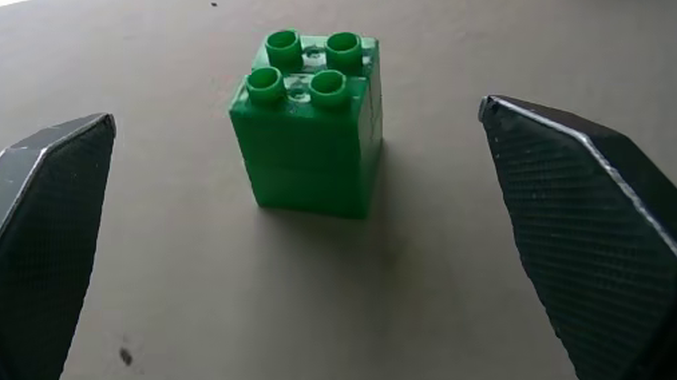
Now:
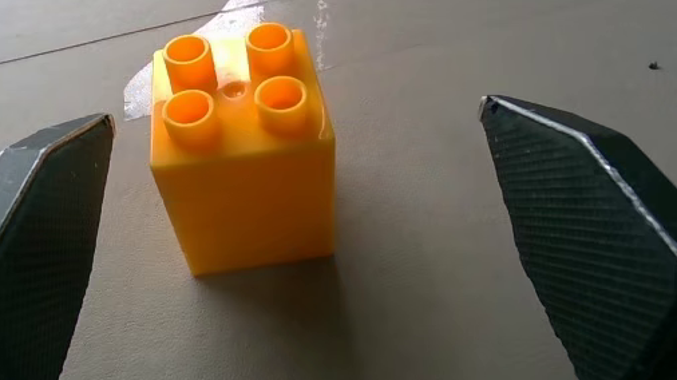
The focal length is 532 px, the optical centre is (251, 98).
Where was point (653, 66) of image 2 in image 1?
out of view
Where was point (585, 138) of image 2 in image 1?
on the gripper
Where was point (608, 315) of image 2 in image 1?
on the gripper
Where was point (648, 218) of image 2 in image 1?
on the gripper
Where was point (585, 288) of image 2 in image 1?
on the gripper
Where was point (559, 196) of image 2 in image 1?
on the gripper
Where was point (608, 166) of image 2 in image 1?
on the gripper
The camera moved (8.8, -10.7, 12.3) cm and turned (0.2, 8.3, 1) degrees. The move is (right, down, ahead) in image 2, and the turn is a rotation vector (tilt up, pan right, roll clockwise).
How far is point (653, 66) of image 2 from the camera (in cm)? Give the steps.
Match in image 1: out of view, so can't triangulate
Depth by eye ≈ 14.2 cm
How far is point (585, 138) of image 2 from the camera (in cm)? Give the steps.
Match in image 1: it moves with the camera, so can't triangulate
Depth by eye ≈ 7.1 cm
